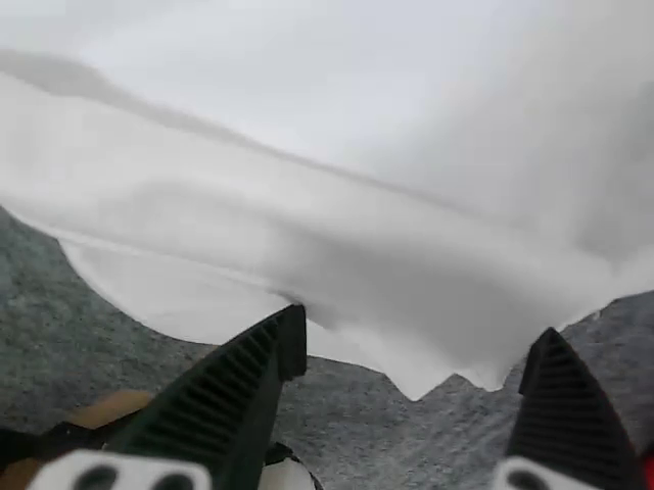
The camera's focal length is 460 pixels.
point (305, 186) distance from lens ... 111 millimeters
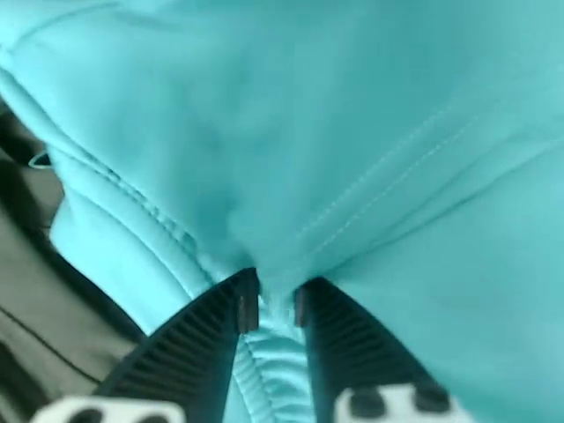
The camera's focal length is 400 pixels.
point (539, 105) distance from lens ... 106 millimeters
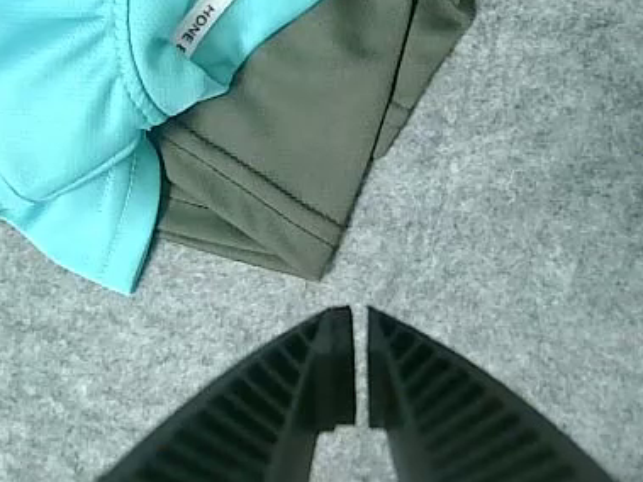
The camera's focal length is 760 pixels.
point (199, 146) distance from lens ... 254 millimeters
